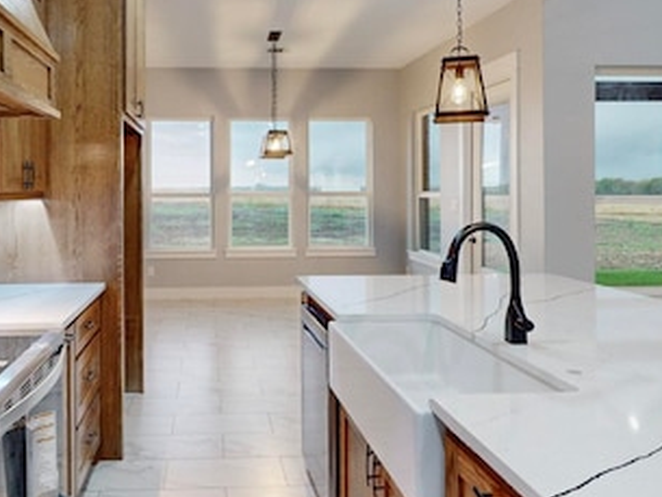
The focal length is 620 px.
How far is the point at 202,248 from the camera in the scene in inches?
287

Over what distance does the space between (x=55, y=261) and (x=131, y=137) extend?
45.6 inches

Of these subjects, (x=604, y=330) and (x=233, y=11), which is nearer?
(x=604, y=330)

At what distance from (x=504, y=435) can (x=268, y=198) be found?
641 cm

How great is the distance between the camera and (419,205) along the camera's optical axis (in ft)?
24.0

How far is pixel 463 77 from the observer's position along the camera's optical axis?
2931 mm

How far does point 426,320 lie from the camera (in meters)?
2.30

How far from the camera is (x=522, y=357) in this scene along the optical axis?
1708 mm

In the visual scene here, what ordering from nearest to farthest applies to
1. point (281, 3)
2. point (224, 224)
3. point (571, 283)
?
point (571, 283), point (281, 3), point (224, 224)

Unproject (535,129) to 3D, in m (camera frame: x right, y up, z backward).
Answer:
(1.38, 0.84, -4.33)

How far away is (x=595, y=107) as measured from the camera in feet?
14.4

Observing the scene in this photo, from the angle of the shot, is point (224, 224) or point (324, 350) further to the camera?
point (224, 224)

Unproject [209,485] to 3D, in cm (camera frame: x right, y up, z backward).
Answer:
(-58, -108, -293)

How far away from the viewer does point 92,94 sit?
9.12 feet

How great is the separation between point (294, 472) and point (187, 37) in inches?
158

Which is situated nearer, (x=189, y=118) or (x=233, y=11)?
(x=233, y=11)

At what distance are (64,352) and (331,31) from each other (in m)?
4.14

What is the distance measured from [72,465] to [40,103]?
54.7 inches

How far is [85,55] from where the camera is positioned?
2.76 meters

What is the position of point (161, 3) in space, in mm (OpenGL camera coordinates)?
(-1270, 1835, -4326)

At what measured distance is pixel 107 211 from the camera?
113 inches

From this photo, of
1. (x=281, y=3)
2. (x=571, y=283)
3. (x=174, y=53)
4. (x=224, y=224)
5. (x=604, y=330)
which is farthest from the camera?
(x=224, y=224)

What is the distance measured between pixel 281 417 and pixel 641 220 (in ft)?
9.52
